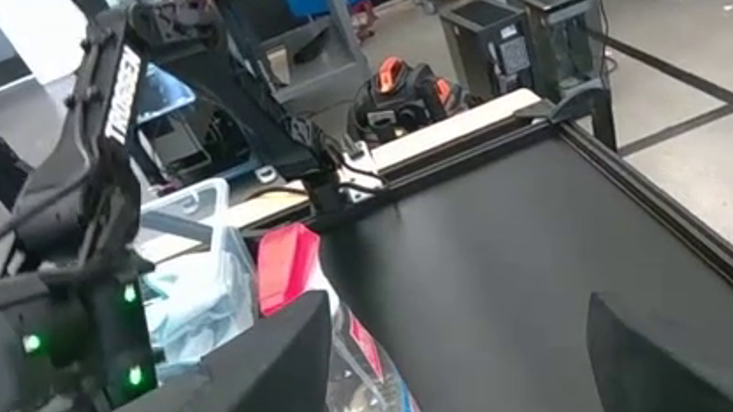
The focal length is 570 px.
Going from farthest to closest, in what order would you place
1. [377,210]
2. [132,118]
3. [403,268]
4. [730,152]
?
[730,152], [377,210], [403,268], [132,118]

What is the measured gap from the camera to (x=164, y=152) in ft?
9.830

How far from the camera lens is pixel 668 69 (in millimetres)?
2575

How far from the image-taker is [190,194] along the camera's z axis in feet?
2.550

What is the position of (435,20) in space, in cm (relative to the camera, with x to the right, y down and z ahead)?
(50.5, -134.4, 411.6)

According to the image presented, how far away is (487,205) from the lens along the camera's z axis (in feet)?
2.479

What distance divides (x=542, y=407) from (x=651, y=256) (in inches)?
8.42

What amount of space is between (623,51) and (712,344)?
2.780m

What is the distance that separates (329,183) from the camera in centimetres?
84.0

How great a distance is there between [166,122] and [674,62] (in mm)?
2499

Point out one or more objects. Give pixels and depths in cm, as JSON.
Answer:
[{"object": "red lid", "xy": [285, 263], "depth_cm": 32.5}]

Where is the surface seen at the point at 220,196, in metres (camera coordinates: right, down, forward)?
(-0.178, -0.011, 0.715)

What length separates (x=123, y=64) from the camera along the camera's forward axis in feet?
1.610

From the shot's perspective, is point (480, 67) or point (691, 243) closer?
point (691, 243)

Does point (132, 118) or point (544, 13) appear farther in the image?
point (544, 13)

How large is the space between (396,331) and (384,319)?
30 millimetres

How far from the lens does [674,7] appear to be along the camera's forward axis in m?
3.064

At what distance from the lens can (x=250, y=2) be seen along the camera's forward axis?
388.1 cm
